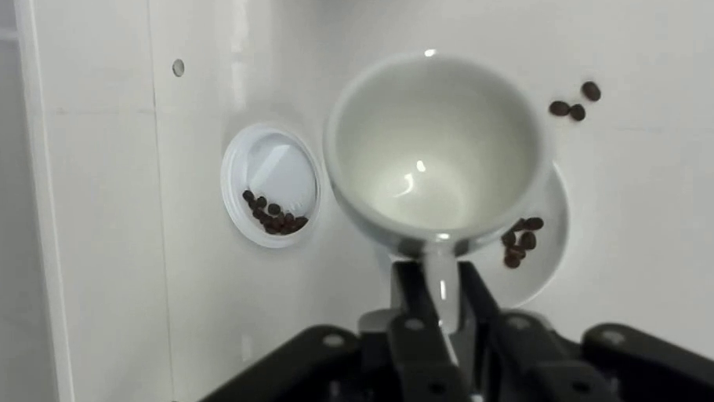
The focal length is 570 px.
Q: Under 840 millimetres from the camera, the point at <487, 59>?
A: yes
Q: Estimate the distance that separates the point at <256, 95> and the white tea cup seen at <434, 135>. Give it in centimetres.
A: Roughly 27.5 centimetres.
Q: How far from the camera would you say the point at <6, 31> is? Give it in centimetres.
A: Depth: 40.4 centimetres.
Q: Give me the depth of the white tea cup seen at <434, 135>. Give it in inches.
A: I'd estimate 7.4 inches.
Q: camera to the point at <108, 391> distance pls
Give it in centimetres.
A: It's about 48.8 centimetres away.
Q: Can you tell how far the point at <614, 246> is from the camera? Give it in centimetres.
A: 33.1 centimetres, roughly.
